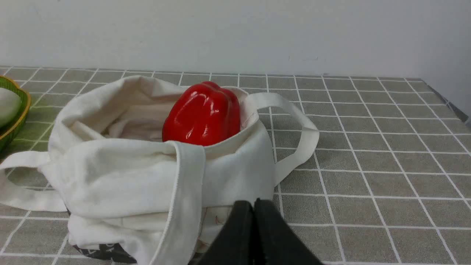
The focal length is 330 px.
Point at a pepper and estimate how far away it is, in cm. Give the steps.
Location: (202, 115)
Edges: (171, 109), (240, 117)
Size in pixels = √((240 - 171)² + (117 - 109)²) = 69 px
Real size ≈ 7.2 cm
Depth = focal length × real size / size in pixels = 330 × 7.2 / 69 = 34.4 cm
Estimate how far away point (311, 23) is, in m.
0.520
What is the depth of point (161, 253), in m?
0.237
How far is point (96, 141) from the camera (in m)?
0.245
